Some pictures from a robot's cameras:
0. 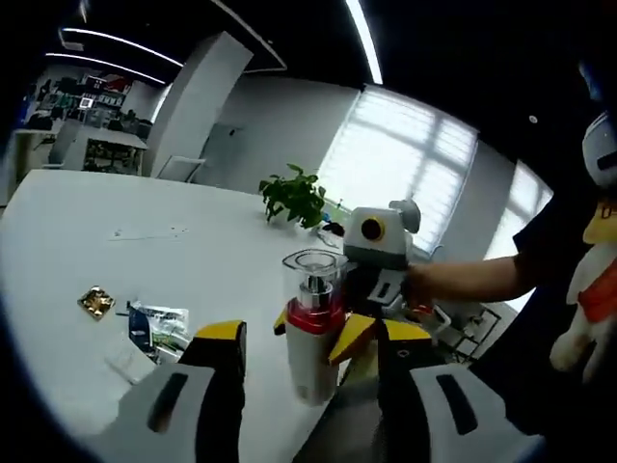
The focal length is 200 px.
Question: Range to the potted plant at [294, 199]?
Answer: 99.5 cm

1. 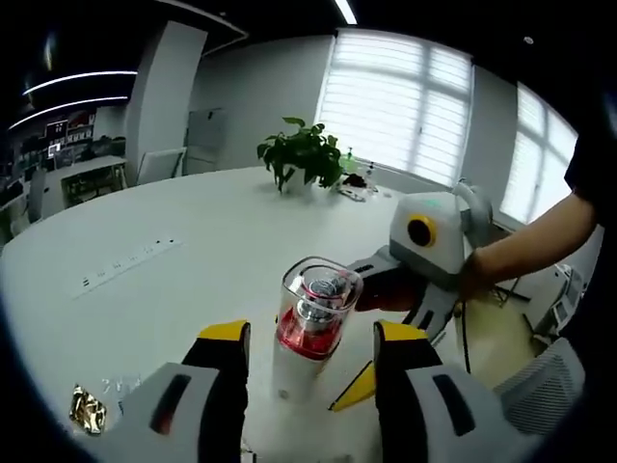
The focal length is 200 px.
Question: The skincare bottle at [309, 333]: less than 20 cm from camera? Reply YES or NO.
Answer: YES

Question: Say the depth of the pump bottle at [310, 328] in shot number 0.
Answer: 12.5 cm

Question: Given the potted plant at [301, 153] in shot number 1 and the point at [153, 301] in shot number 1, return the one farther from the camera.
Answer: the potted plant at [301, 153] in shot number 1

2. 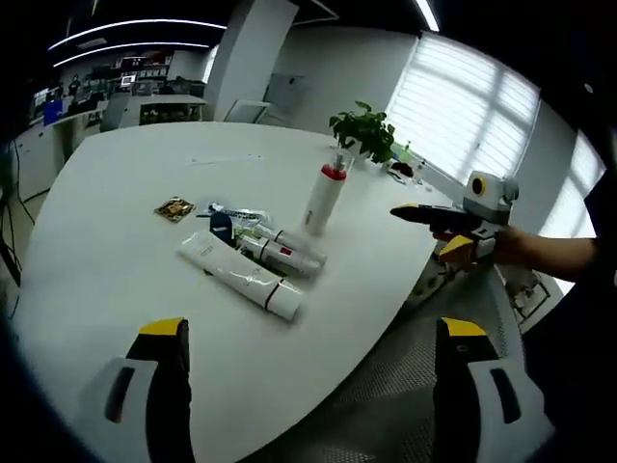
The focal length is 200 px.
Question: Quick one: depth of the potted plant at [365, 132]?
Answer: 90.9 cm

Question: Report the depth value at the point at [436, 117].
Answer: 184.2 cm

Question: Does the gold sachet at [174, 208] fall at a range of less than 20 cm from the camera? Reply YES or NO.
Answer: NO

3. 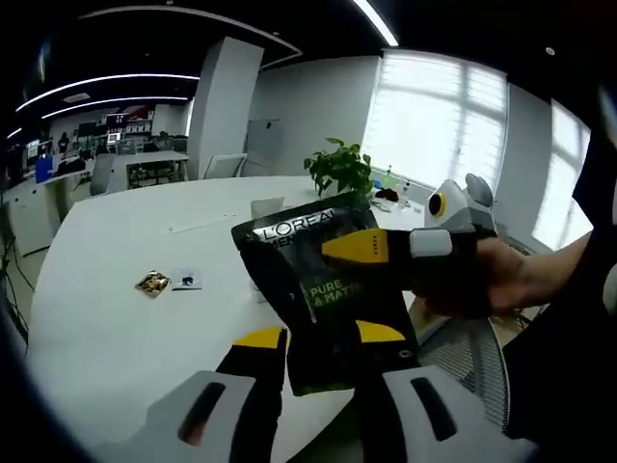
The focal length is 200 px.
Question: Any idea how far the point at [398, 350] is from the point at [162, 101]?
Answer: 716.7 cm

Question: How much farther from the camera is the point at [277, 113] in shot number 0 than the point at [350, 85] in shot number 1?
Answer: 85.4 cm

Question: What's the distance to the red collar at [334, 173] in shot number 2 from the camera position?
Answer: 32.9 cm

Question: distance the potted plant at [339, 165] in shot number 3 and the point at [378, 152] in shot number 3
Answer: 170.0 cm

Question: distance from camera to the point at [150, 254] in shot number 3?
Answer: 37.8 cm

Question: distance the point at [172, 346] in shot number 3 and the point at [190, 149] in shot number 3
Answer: 325.8 cm

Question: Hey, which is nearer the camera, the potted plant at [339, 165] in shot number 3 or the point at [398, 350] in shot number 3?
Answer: the point at [398, 350] in shot number 3

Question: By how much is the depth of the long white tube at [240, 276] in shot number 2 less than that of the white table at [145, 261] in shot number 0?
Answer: 10.9 cm

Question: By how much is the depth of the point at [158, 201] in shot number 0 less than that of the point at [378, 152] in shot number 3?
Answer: 174.1 cm

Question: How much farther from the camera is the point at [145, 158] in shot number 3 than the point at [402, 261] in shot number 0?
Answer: 157.4 cm

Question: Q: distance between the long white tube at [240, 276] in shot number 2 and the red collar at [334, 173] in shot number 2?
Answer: 21.7 cm

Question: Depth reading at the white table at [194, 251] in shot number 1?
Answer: 36.8 cm

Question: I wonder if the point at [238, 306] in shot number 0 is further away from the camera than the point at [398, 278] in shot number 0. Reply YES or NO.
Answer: YES

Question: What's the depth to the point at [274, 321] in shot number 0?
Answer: 41.4 cm

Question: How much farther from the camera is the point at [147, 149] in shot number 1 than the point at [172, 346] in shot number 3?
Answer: 152.6 cm

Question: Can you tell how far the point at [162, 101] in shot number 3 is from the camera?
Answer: 391.8 cm

